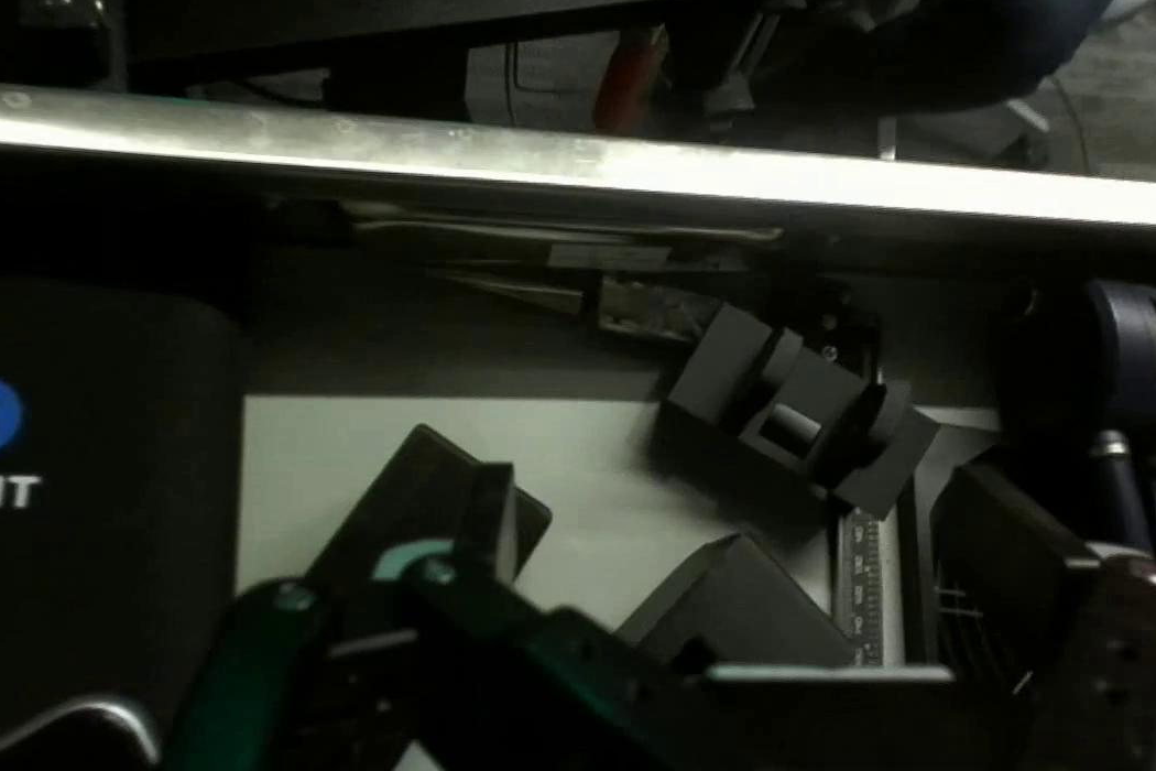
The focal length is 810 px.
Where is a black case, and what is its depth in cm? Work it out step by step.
Location: (52, 601)
Endpoints: (57, 284), (57, 702)
Size in pixels = 702 - 284 = 418 px
True size: about 10.6 cm
Depth = focal length * true size / size in pixels = 810 * 10.6 / 418 = 20.5 cm
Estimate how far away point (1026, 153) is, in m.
1.394
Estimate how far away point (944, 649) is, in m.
0.264
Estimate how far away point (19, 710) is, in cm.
19.0
